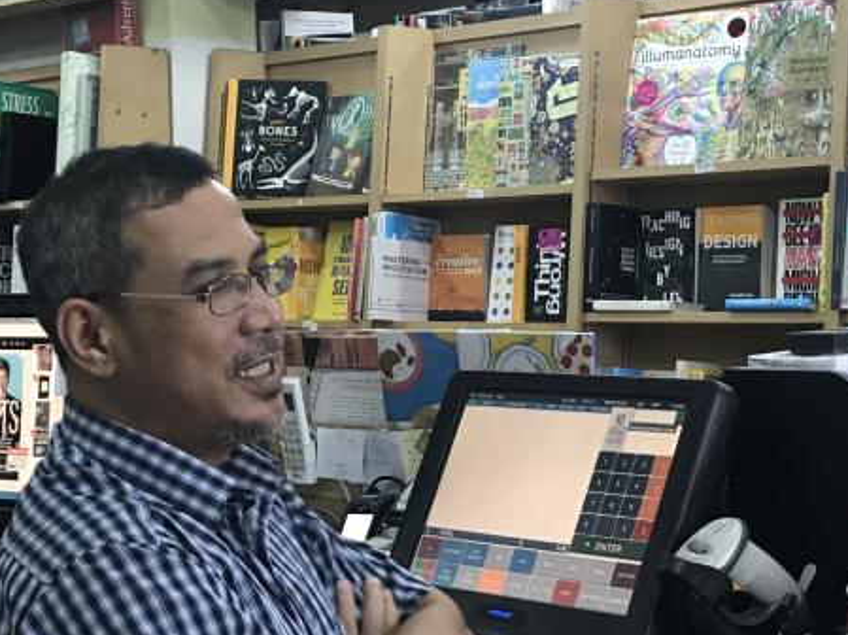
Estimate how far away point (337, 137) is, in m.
5.27
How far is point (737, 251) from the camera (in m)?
4.39
